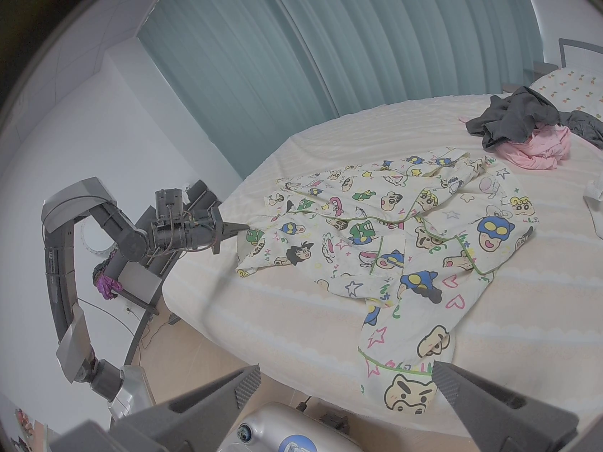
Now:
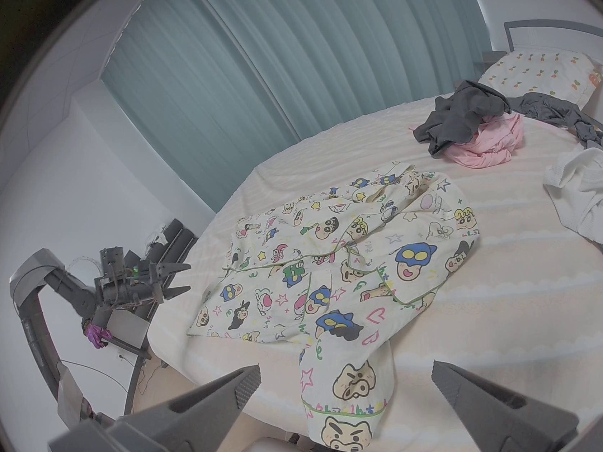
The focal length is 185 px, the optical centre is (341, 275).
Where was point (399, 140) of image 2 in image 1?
[450, 129]
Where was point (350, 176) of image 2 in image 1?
[402, 153]
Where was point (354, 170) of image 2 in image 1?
[405, 149]
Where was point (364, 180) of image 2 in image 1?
[419, 159]
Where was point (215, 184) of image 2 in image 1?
[244, 151]
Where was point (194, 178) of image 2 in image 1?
[224, 142]
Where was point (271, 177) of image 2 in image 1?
[310, 146]
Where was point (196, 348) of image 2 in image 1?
[223, 300]
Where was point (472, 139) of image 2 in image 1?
[526, 141]
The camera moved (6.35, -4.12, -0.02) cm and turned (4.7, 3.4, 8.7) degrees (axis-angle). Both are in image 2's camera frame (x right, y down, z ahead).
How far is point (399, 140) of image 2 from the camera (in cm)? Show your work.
In image 1: (450, 129)
Lens distortion: too large to triangulate
Estimated depth ≈ 49.9 cm
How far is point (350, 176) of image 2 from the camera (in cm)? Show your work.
In image 1: (402, 153)
Lens distortion: too large to triangulate
Estimated depth ≈ 47.4 cm
